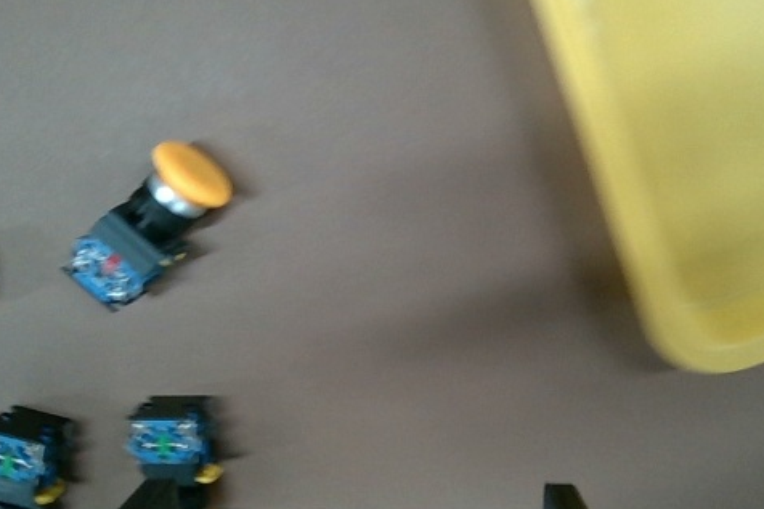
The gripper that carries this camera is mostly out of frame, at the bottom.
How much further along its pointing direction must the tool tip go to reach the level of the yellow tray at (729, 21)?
137 mm
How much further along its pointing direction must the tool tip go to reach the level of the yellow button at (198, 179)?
132 mm
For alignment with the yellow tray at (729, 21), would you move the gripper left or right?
right
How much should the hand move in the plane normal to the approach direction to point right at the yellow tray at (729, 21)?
160 mm right, 159 mm up
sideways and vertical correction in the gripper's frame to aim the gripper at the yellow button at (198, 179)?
84 mm left, 86 mm up
